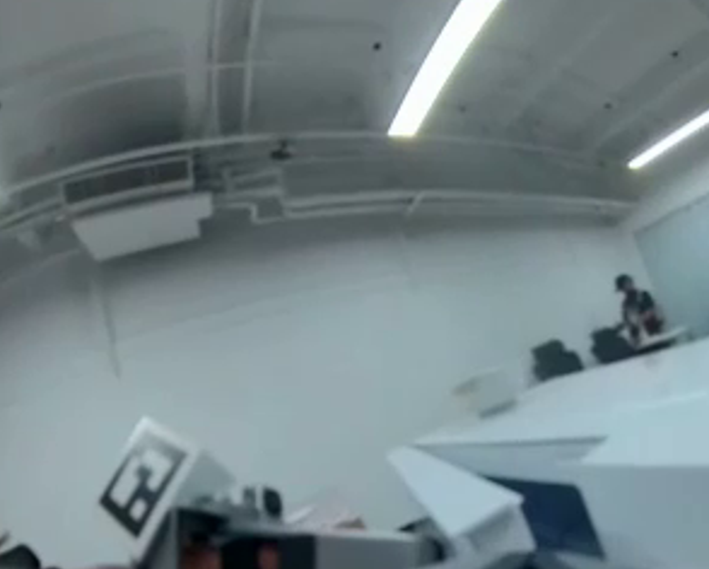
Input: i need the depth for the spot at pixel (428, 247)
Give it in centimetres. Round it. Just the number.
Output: 392
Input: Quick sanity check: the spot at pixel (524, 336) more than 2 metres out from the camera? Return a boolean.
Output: true
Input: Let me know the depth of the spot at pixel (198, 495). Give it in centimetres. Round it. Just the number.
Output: 19
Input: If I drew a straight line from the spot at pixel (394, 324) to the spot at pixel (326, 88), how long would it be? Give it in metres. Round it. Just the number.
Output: 2.17
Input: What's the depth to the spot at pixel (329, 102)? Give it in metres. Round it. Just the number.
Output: 3.48
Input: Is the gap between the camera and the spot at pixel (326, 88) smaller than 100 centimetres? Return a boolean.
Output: false
